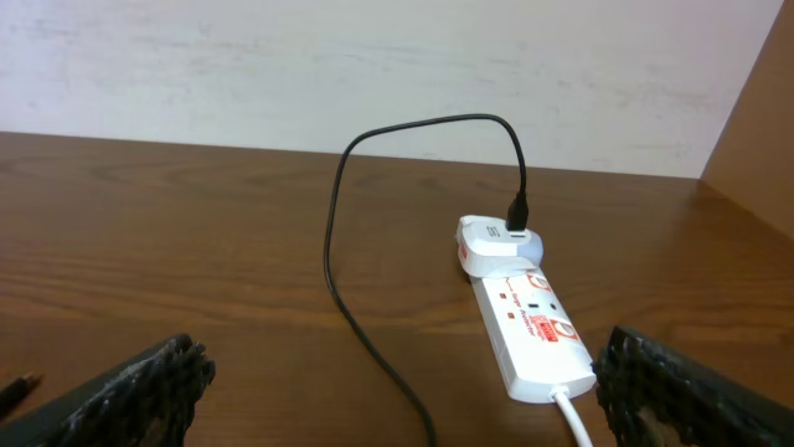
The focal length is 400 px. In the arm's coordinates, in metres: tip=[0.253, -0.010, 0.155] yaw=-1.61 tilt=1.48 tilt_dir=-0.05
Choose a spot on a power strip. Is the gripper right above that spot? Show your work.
Power strip: pixel (534, 328)
Spot straight below the gripper: below the image
Offset right in the image ≈ 0.112 m
Offset up in the image ≈ 0.155 m
Image right, in the arm's axes = (cos(yaw), sin(yaw)) = (cos(-1.61), sin(-1.61)) = (-0.039, -0.999)
Image up, in the arm's axes = (-sin(yaw), cos(yaw)) = (0.999, -0.039)
Move = offset right * image right + offset up * image up = 0.112 * (-0.039, -0.999) + 0.155 * (0.999, -0.039) = (0.150, -0.118) m
Target = tip + move = (0.253, -0.010) + (0.150, -0.118) = (0.403, -0.128) m
Length of the move = sqrt(0.150^2 + (-0.118)^2) = 0.191 m
Lined up (within 0.02 m)? 0.191 >= 0.02, so no
